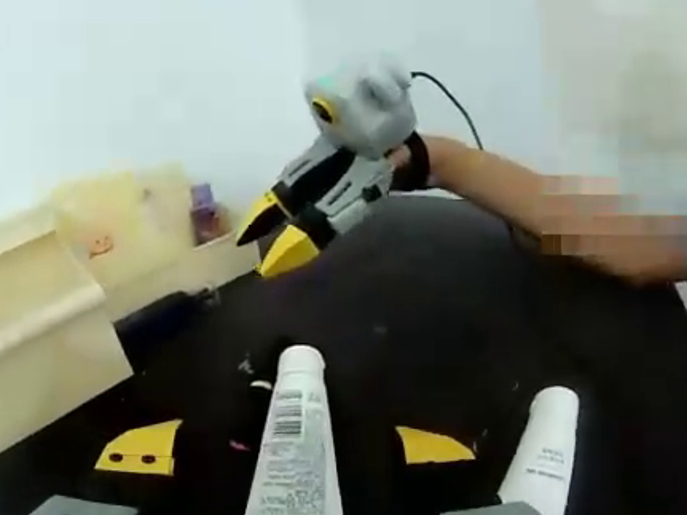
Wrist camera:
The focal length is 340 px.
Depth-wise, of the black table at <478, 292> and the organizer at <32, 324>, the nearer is the organizer.
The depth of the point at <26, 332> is 93 mm.
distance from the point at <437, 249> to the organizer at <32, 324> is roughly 389 mm
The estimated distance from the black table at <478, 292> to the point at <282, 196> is 195 mm.
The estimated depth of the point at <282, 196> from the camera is 289 mm.
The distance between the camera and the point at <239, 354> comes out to 239 mm.
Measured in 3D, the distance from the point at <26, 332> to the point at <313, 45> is 757 mm.
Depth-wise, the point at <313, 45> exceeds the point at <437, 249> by 253 mm.
